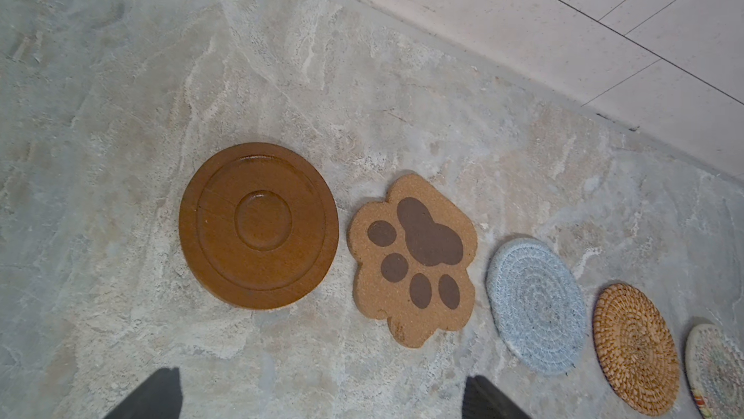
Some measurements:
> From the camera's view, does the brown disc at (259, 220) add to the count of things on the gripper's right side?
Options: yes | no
no
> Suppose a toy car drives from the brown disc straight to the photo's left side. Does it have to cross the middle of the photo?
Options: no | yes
no
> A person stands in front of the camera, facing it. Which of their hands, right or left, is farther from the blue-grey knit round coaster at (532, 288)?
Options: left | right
right
